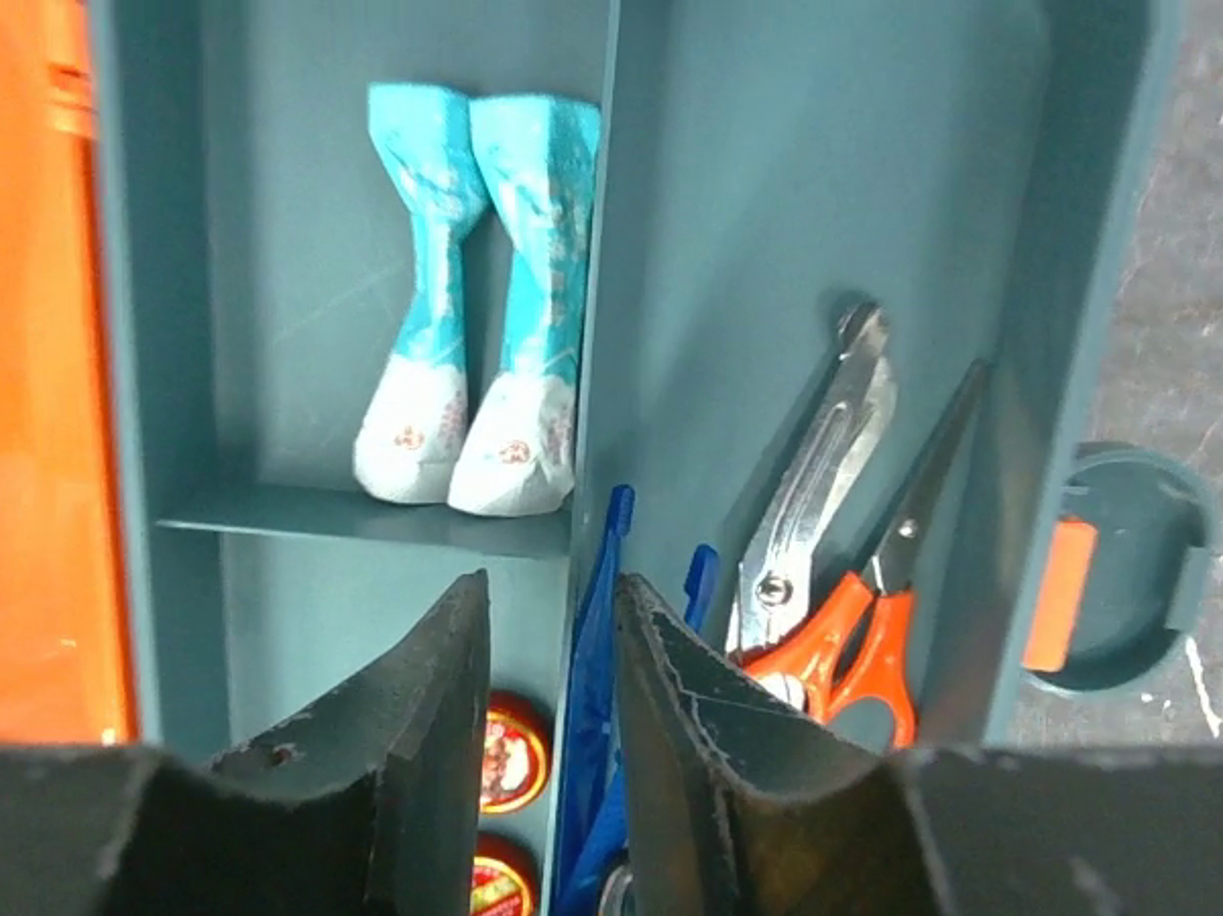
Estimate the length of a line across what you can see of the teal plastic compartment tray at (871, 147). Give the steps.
Real span ≈ 15.5 cm
Edges: (114, 378), (1093, 378)
Span in the image = 1093 - 114 = 979 px
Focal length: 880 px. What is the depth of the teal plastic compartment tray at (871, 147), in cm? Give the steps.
Depth = focal length × real span / span in the image = 880 × 15.5 / 979 = 13.9 cm
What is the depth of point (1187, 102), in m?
0.24
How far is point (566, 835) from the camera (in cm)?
18.4
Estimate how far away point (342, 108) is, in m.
0.15
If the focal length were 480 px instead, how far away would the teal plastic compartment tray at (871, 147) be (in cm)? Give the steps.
Depth = focal length × real span / span in the image = 480 × 15.5 / 979 = 7.6 cm
